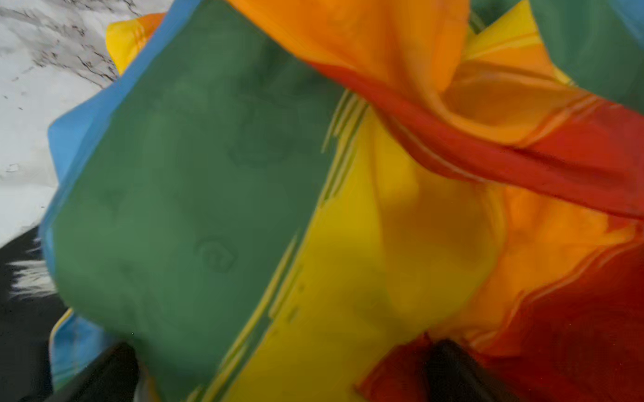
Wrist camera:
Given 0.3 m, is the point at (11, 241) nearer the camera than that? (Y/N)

Y.

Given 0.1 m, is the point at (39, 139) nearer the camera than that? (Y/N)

N.

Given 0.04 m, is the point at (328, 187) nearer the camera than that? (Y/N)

N.

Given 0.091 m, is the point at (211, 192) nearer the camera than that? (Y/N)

Y.

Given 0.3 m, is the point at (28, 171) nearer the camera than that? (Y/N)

Y.

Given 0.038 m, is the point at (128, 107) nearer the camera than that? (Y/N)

N.

